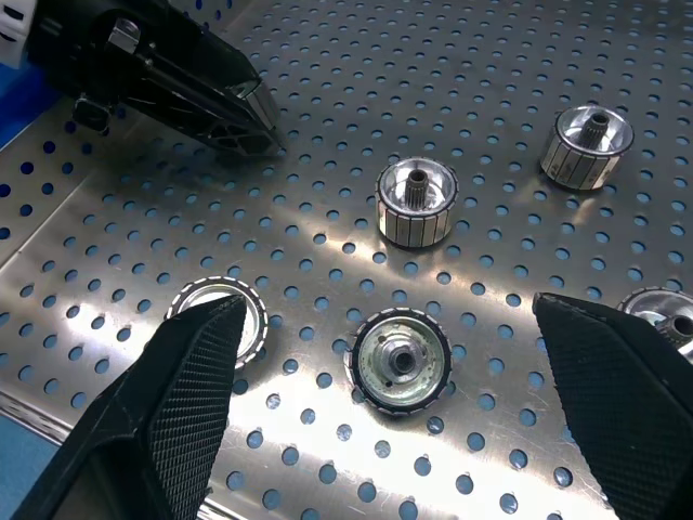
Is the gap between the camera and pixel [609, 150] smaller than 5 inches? no
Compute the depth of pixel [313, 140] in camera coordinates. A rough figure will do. 10 inches
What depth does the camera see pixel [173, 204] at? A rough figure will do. 9 inches
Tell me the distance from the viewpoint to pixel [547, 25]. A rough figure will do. 12 inches
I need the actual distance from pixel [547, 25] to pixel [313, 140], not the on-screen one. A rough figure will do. 8 inches
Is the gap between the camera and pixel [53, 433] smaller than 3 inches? no
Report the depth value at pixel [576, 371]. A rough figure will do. 3 inches
